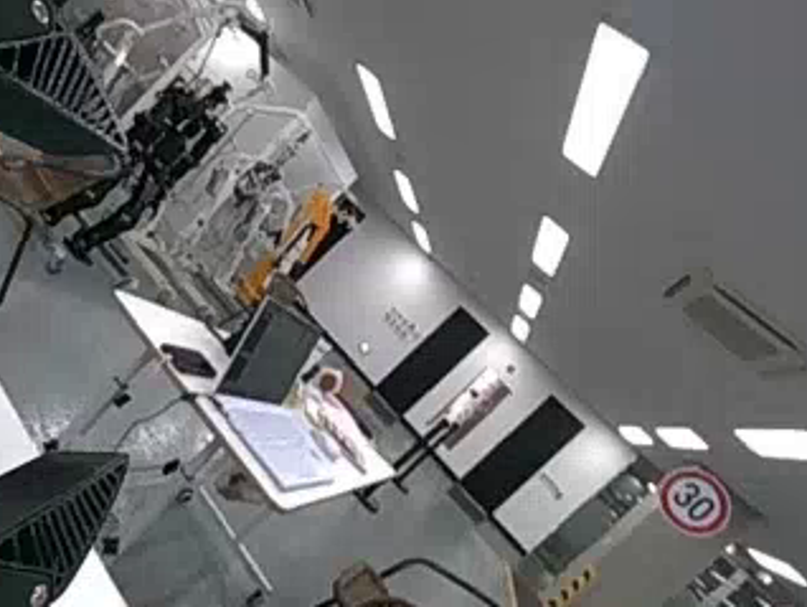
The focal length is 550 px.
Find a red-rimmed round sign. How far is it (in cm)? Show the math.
Position in the image: (696, 499)
Opposite edges: (661, 502), (729, 502)
Apparent size = 729 - 661 = 68 px
Real size ≈ 45.8 cm
Distance from the camera = focal length × real size / apparent size = 550 × 45.8 / 68 = 370.4 cm
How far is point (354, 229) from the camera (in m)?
8.727
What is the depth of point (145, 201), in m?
3.392
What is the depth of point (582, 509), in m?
8.577
